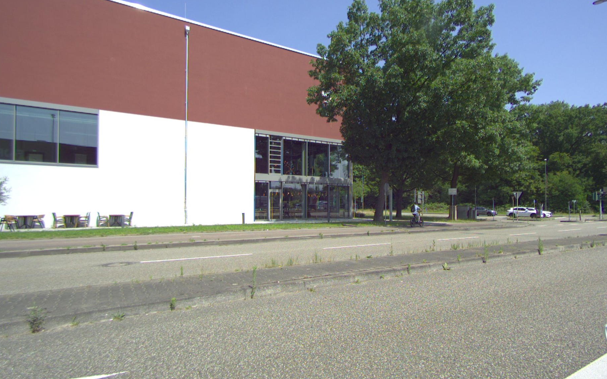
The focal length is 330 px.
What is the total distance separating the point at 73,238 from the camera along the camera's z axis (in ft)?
39.8

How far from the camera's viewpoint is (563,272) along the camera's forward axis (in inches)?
260

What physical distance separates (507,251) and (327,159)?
2251 centimetres

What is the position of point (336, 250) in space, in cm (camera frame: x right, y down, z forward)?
(101, 177, 997)

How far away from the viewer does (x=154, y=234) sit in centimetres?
1393

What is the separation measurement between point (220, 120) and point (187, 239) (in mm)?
14340

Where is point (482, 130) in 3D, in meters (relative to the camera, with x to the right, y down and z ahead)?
(11.45, -3.63, 21.08)

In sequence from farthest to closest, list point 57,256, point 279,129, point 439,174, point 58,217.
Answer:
point 439,174
point 279,129
point 58,217
point 57,256

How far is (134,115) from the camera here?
2214cm

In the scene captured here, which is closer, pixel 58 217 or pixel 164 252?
pixel 164 252

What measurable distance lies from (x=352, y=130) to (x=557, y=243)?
1459cm

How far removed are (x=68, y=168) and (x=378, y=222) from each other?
65.4ft

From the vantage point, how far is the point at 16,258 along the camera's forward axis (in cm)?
905

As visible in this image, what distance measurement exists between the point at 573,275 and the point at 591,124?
89.7m

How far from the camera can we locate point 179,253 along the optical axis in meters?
9.70

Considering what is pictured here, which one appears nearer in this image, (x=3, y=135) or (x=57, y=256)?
(x=57, y=256)

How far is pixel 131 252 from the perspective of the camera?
10048mm

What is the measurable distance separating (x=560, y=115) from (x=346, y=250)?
89994mm

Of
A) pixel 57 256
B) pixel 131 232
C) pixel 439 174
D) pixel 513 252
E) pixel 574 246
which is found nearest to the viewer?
pixel 513 252

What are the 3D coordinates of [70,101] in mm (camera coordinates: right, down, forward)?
(-14426, -5228, 20299)

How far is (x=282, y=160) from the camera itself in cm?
3372

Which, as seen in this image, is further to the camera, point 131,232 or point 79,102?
point 79,102

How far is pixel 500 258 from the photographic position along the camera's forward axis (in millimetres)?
7946
